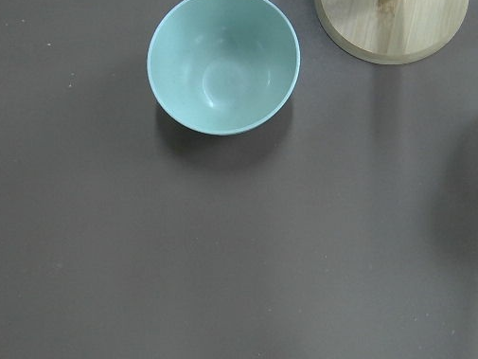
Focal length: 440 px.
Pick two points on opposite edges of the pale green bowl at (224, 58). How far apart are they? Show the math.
Actual size ~ 13.4 cm
Opposite edges: (147, 61), (299, 61)
Apparent size = 299 - 147 = 152 px
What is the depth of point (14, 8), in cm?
47.0
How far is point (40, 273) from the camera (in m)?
0.421
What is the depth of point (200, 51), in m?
0.426
